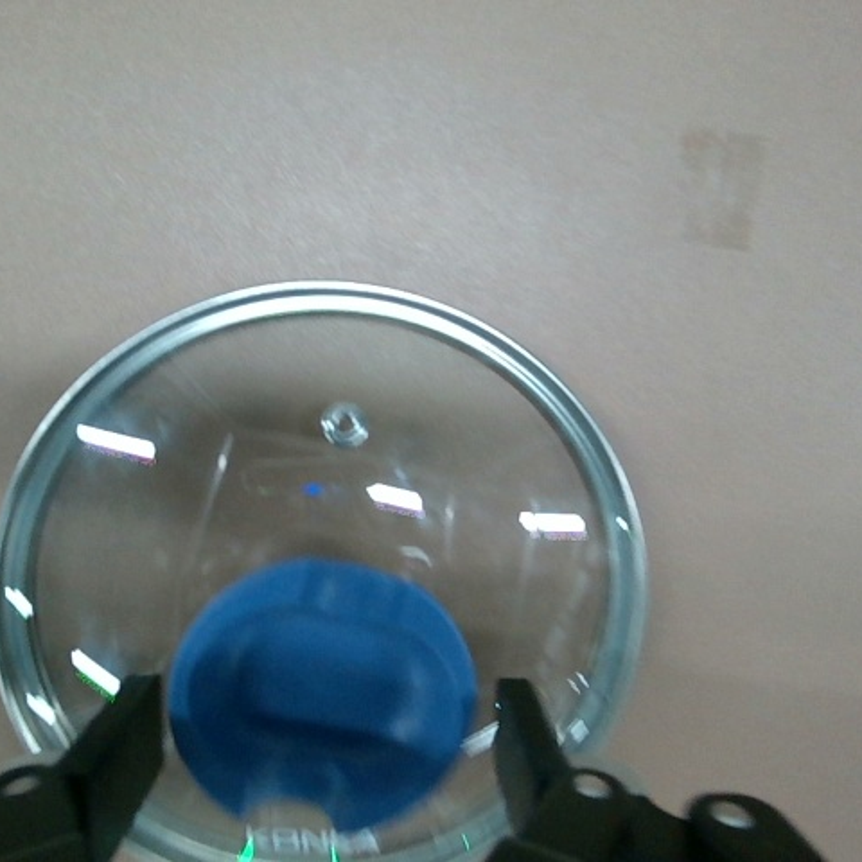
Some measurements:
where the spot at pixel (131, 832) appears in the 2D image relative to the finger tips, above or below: Below.
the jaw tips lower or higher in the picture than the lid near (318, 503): Lower.
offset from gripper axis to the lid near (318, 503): Left: 0.004 m and up: 0.044 m.
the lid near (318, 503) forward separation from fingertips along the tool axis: 0.021 m.
